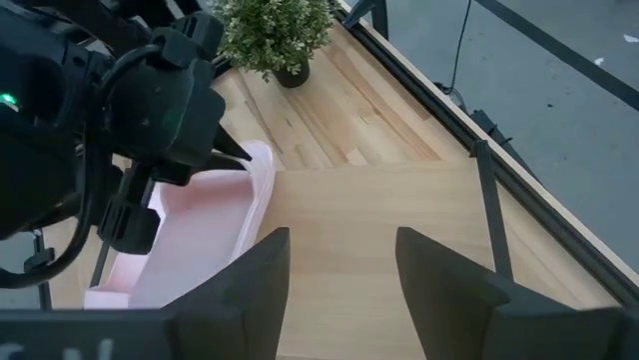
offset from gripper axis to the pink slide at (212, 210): left: 11.6 centimeters, down: 8.5 centimeters
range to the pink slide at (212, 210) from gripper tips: 24.7 centimeters
